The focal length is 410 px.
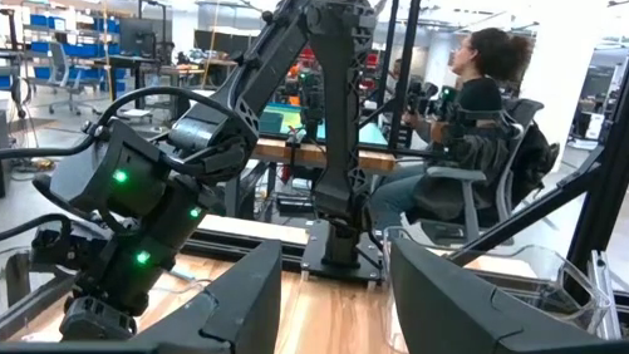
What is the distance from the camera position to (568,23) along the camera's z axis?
454.0 cm

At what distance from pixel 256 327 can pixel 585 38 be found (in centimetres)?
555.2

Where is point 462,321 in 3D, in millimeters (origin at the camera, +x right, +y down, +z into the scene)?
(25, 24, 68)

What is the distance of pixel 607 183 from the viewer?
0.570 m

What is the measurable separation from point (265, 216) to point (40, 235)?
2.307 m

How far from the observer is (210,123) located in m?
0.390

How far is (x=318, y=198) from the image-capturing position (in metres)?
0.623

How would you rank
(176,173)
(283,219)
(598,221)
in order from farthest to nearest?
(283,219) → (598,221) → (176,173)

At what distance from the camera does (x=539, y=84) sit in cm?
469.2

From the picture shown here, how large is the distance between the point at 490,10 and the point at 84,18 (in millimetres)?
4967

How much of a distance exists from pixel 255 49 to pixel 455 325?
416mm

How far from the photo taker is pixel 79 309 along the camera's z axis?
0.297 m

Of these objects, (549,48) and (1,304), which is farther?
(549,48)

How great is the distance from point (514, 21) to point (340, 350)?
5.341m

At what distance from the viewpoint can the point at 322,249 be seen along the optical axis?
0.705m

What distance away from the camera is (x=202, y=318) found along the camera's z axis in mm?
63

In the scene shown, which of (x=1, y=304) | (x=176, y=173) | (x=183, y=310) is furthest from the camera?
(x=1, y=304)

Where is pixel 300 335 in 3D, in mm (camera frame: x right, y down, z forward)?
(-18, 201, 508)

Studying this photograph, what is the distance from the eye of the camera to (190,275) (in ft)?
1.988

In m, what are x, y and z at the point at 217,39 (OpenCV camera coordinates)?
(-1.258, -1.778, 5.271)

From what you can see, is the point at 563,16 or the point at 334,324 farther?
the point at 563,16

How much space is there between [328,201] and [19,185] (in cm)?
350.2

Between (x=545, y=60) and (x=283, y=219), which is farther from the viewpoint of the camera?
(x=545, y=60)
